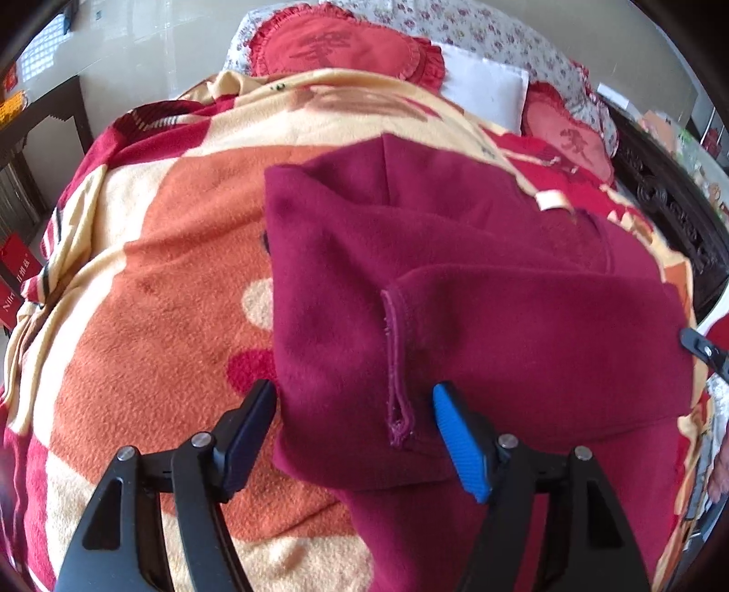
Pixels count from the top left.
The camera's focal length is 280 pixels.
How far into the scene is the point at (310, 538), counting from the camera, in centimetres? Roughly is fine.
10
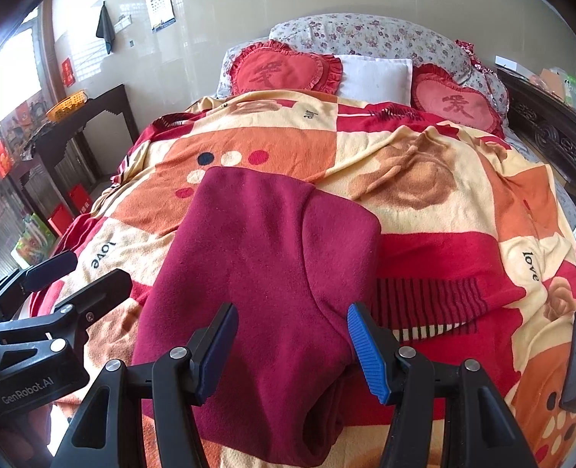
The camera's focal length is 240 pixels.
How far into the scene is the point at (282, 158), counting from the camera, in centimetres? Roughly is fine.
34
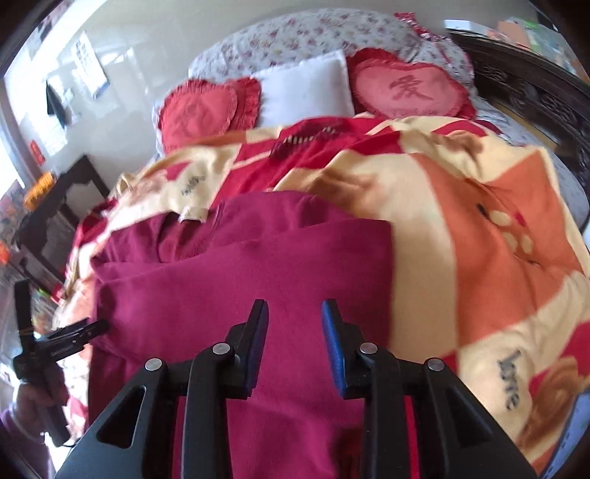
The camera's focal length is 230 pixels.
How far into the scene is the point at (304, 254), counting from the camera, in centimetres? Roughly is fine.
16
